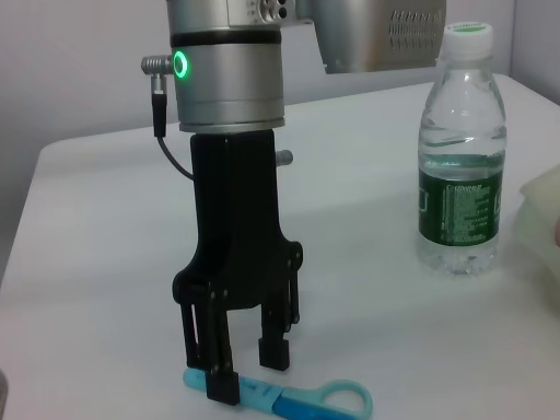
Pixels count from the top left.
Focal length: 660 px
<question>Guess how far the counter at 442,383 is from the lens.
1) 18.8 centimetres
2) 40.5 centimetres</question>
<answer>2</answer>
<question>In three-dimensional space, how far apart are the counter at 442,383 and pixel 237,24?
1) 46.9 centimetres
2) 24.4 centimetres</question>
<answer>2</answer>
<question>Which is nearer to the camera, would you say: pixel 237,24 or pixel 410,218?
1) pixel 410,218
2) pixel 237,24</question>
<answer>2</answer>
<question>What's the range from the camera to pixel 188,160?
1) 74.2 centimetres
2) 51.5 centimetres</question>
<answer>1</answer>
